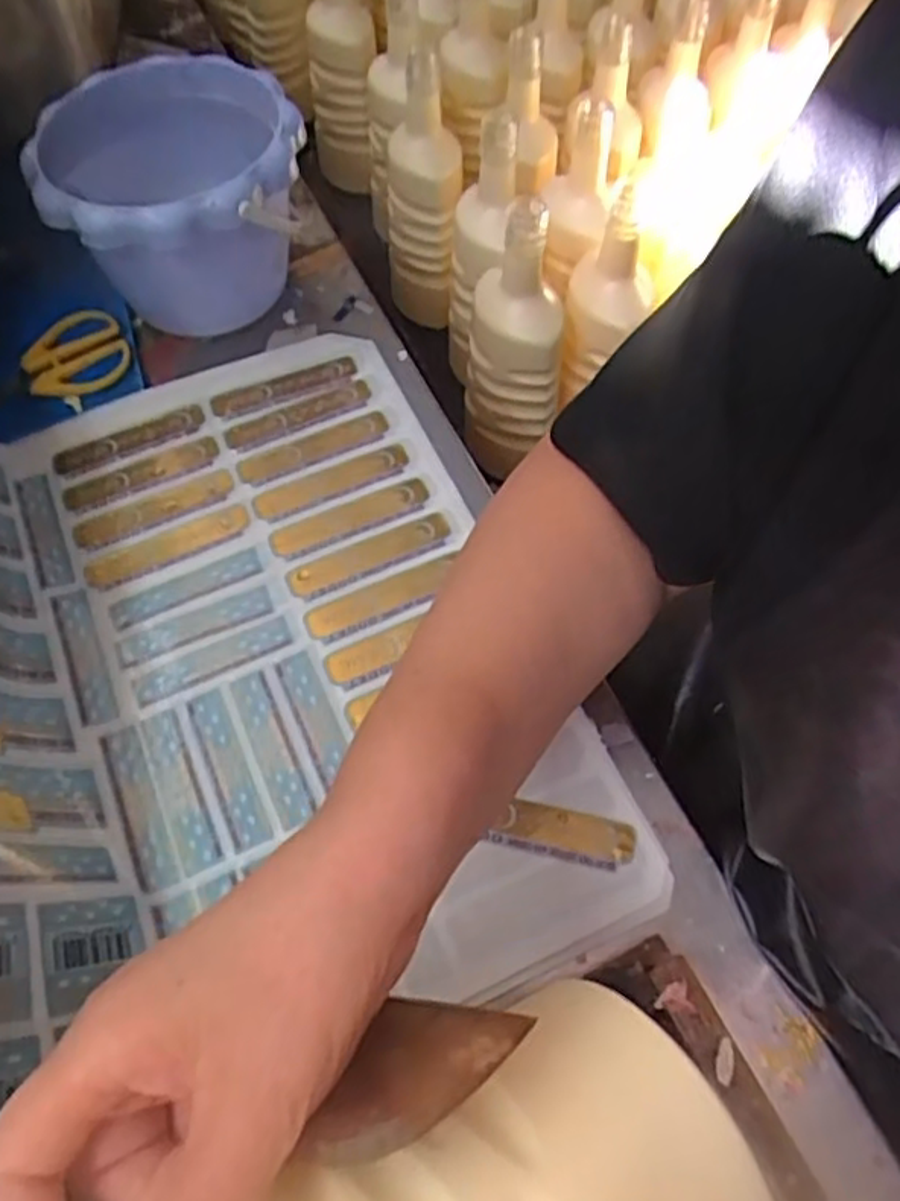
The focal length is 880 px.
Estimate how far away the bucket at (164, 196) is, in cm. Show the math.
Edges: (21, 171), (297, 171)
Physical size ≈ 17.5 cm
Size in pixels = 297 - 21 = 276 px
Distance = focal length * physical size / size in pixels = 880 * 17.5 / 276 = 55.8 cm
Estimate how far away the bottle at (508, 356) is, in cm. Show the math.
Edges: (524, 197), (503, 481)
Physical size ≈ 23.8 cm
Size in pixels = sqrt((524 - 503)^2 + (481 - 197)^2) = 285 px
Distance = focal length * physical size / size in pixels = 880 * 23.8 / 285 = 73.5 cm
